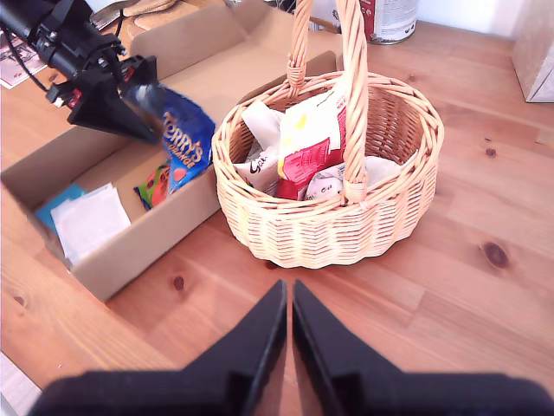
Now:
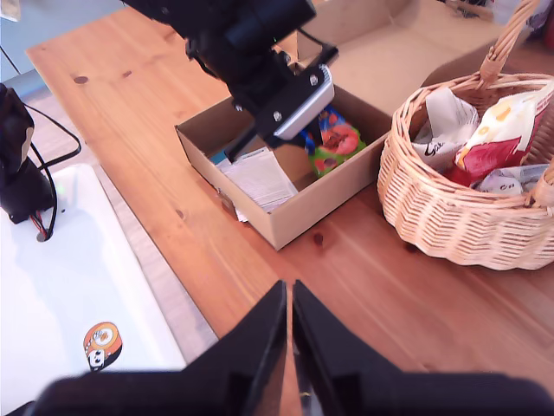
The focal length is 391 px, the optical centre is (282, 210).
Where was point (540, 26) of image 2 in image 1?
hidden
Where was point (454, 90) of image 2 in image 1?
[267, 102]
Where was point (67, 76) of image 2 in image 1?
out of view
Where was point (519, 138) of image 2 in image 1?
[328, 139]
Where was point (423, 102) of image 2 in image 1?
[241, 120]
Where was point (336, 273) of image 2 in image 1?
[202, 314]
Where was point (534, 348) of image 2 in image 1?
[398, 330]
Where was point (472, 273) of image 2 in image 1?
[330, 273]
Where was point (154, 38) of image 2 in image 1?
out of view
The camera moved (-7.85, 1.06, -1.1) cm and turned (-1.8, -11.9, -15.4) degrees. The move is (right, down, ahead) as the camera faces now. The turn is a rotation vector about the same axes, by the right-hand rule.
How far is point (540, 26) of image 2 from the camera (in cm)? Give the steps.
Same point in image 1: hidden, so can't triangulate
Estimated depth: about 62.0 cm
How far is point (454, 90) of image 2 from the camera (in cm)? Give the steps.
Same point in image 1: (267, 102)
Lens distortion: small
With the camera's turn undone = (267, 102) rotated by (1.8, 11.9, 15.4) degrees = (380, 97)
Shift in x = 380 - 454 = -74 px
Pixels from centre = 380 - 282 = 98 px
Depth = (focal length * move right - pixels from centre * move ahead) / shift = (391 * (-7.85) - 98 * (-1.1)) / (-74) = (-3069.35 - (-107.8)) / (-74) = -2961.55 / (-74) = 40.0 cm
